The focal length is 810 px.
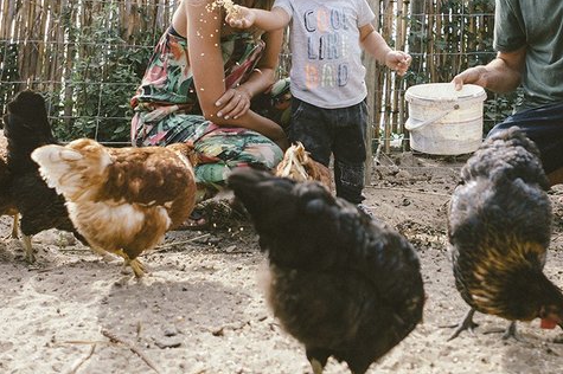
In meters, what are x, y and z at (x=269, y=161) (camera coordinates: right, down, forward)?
(-0.07, -0.14, 4.31)

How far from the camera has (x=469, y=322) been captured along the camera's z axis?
3302 mm

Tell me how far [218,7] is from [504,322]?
7.11ft

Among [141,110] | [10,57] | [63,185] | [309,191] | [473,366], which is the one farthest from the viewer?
[10,57]

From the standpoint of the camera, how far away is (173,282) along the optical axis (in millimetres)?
3765

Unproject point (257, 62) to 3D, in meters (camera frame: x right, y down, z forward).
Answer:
(-0.14, -0.75, 4.81)

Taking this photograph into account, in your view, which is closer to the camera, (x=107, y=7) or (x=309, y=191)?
(x=309, y=191)

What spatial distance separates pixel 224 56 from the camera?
462 centimetres

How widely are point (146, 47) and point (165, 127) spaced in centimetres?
214

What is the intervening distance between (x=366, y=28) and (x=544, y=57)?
3.58 ft

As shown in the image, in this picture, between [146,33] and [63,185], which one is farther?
[146,33]

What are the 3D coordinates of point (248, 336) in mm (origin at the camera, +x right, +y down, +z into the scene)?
(-132, 574, 3180)

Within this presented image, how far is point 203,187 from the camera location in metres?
4.44

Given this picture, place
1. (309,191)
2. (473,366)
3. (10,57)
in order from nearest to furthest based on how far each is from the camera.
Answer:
(309,191)
(473,366)
(10,57)

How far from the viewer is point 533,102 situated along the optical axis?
5.12 meters

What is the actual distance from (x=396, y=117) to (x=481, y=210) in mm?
4189

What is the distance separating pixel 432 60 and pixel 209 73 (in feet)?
11.2

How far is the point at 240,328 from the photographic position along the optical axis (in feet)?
10.7

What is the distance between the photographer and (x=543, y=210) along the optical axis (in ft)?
10.2

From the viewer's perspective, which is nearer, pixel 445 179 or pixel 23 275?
pixel 23 275

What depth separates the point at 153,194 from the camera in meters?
3.66

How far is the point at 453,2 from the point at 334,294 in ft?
17.4

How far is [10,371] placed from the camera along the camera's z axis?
287 centimetres
